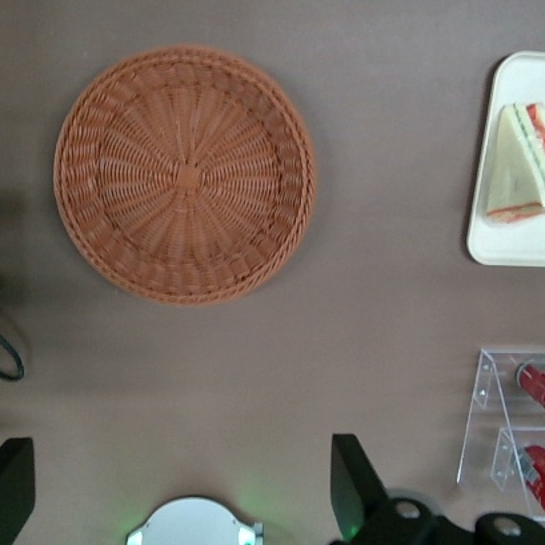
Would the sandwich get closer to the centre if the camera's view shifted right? Yes.
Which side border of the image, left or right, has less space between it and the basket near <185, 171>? Left.
